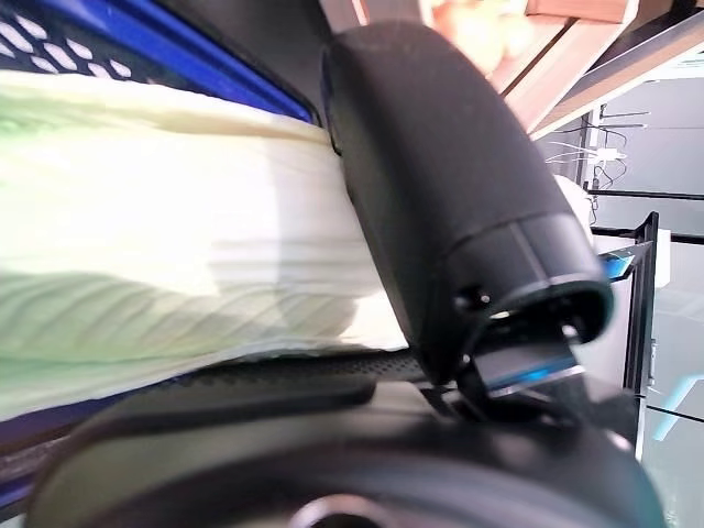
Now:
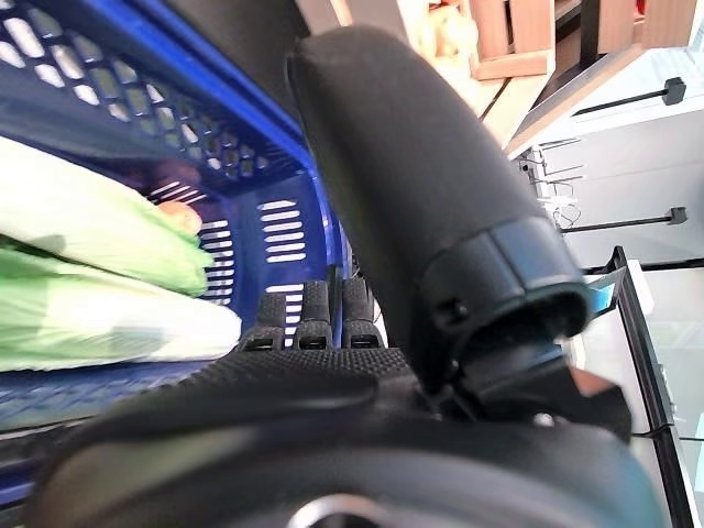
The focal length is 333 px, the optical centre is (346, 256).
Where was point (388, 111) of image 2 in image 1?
moved
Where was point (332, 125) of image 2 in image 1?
on the gripper
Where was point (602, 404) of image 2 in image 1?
on the gripper
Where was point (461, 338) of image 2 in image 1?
on the gripper
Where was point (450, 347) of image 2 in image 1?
on the gripper
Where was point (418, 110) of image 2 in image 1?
moved
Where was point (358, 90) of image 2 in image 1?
moved
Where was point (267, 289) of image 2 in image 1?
hidden
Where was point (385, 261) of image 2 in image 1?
on the gripper
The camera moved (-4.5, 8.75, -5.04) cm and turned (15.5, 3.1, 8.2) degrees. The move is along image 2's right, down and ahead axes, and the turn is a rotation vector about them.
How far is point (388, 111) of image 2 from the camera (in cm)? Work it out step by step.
In image 1: it moved, so can't triangulate
Estimated depth ≈ 6.5 cm
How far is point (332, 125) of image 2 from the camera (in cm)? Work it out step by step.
In image 1: it moves with the camera, so can't triangulate
Estimated depth ≈ 7.2 cm
